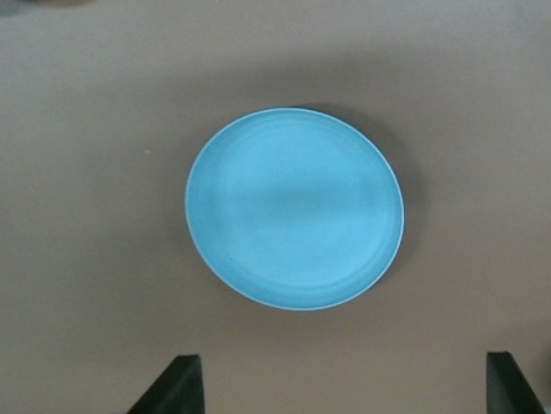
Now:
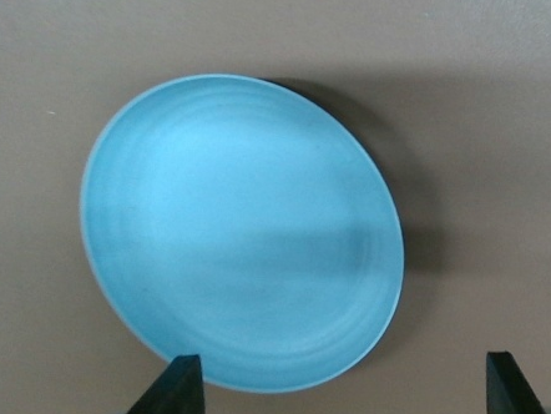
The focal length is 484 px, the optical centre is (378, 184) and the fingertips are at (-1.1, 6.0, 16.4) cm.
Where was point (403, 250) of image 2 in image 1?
[401, 195]
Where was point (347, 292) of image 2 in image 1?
[368, 231]
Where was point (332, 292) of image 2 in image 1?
[358, 232]
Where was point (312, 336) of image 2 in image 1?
[349, 264]
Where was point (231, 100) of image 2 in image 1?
[273, 123]
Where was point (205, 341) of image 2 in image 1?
[275, 283]
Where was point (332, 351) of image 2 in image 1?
[364, 272]
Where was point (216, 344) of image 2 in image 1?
[284, 284]
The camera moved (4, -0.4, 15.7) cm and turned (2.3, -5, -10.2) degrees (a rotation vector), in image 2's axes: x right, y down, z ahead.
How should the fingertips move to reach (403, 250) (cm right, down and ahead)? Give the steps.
Match in image 1: (401, 195)
Lens distortion: small
With the camera's turn undone = (401, 195) rotated by (-2.3, 5, 10.2) degrees = (439, 222)
Parallax in x = 439 − 403 = 36 px
Pixels from centre = 439 − 378 = 61 px
Depth = (focal length × move right − pixels from centre × move ahead) / parallax = (484 × 4 − 61 × 15.7) / 36 = (1936 − 957.7) / 36 = 978.3 / 36 = 27.2 cm
Right of the camera = (x − centre x) × depth / focal length = (403 − 378) × 27.2 / 484 = 1.4 cm
Down from the camera = (y − centre y) × depth / focal length = (250 − 184) × 27.2 / 484 = 3.7 cm
From the fingertips = (right, down, depth) − fingertips = (1.4, 3.7, 27.2) − (-1.1, 6.0, 16.4) = (2.5, -2.3, 10.8) cm
Would closing now pinch that exact spot? no
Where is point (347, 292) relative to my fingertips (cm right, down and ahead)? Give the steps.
Match in image 1: (368, 231)
Lens distortion: small
With the camera's turn undone = (368, 231) rotated by (-2.3, 5, 10.2) degrees = (400, 252)
Parallax in x = 400 − 347 = 53 px
Pixels from centre = 400 − 378 = 22 px
Depth = (focal length × move right − pixels from centre × move ahead) / parallax = (484 × 4 − 22 × 15.7) / 53 = (1936 − 345.4) / 53 = 1590.6 / 53 = 30.0 cm
Right of the camera = (x − centre x) × depth / focal length = (347 − 378) × 30.0 / 484 = -1.9 cm
Down from the camera = (y − centre y) × depth / focal length = (292 − 184) × 30.0 / 484 = 6.7 cm
From the fingertips = (right, down, depth) − fingertips = (-1.9, 6.7, 30.0) − (-1.1, 6.0, 16.4) = (-0.8, 0.7, 13.6) cm
Would closing now pinch that exact spot? no
